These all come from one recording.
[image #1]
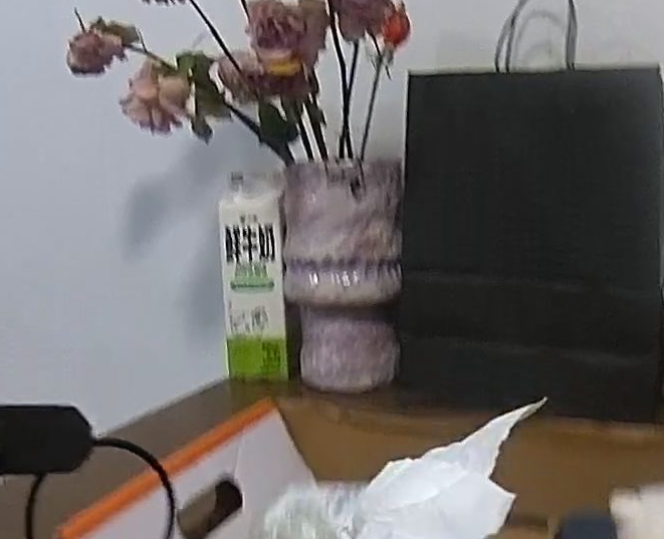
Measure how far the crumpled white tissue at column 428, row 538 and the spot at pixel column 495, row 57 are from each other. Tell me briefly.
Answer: 719 mm
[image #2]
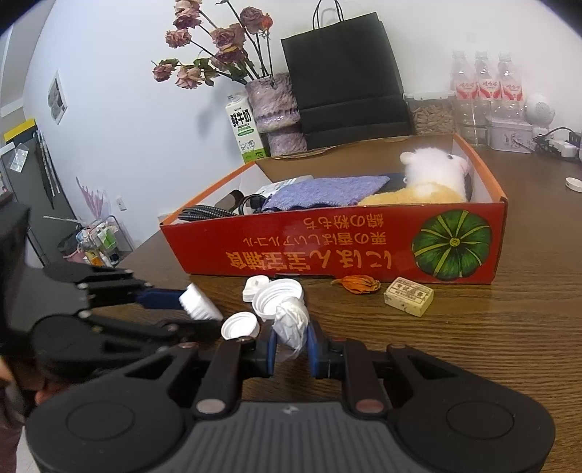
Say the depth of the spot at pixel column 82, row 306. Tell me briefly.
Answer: Maybe 139 mm.
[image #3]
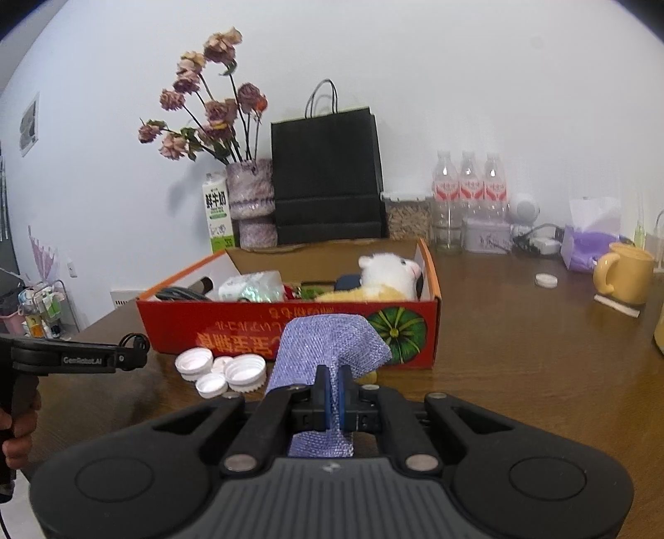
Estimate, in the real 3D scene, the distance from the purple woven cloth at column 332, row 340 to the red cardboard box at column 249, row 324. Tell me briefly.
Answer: Somewhere around 142 mm.
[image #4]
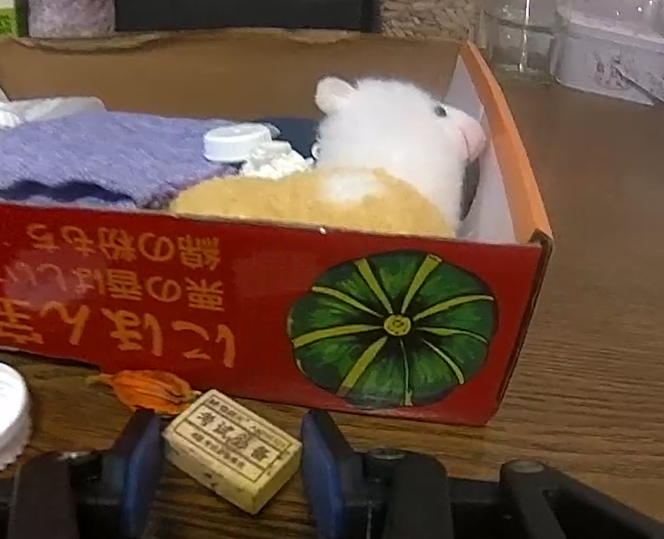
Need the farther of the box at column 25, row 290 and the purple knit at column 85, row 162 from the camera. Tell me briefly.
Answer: That would be the purple knit.
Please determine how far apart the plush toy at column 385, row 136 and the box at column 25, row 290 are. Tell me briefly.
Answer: 130 mm
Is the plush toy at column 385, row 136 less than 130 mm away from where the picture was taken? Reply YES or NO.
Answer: NO
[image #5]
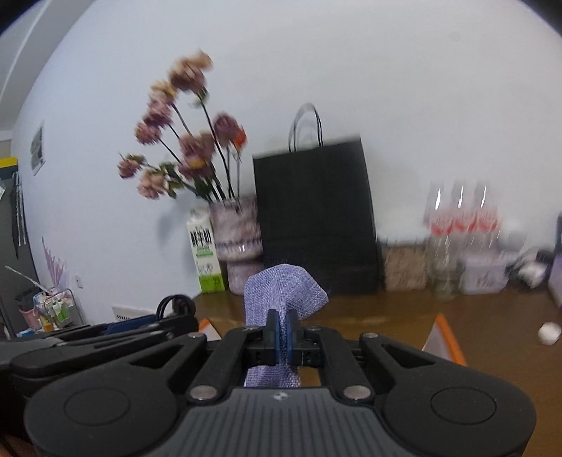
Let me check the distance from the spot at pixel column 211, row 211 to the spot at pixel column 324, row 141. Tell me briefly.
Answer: roughly 322 mm
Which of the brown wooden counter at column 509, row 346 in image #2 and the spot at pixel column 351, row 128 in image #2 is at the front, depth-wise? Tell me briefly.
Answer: The brown wooden counter at column 509, row 346 in image #2 is nearer the lens.
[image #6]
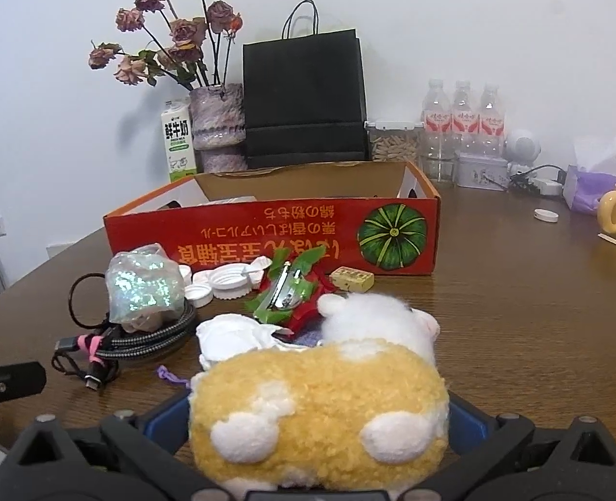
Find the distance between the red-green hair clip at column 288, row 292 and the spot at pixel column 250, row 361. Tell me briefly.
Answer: That's roughly 130 mm.
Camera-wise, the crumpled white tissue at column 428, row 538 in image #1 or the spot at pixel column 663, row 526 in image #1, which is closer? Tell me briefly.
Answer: Closer: the crumpled white tissue at column 428, row 538 in image #1
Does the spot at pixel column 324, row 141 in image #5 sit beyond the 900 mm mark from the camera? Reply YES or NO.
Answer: NO
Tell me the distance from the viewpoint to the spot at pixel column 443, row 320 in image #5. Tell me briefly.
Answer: 262 mm, roughly.
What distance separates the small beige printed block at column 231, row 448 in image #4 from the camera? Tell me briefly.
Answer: I'd estimate 154 mm.
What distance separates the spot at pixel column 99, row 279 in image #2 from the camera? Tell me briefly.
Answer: It's 183 mm away.
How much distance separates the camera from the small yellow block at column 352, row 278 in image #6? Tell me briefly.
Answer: 292 mm.
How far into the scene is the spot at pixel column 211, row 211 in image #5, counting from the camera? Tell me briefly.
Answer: Roughly 617 mm.
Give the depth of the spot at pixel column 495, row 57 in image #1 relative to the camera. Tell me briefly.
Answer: About 768 mm.
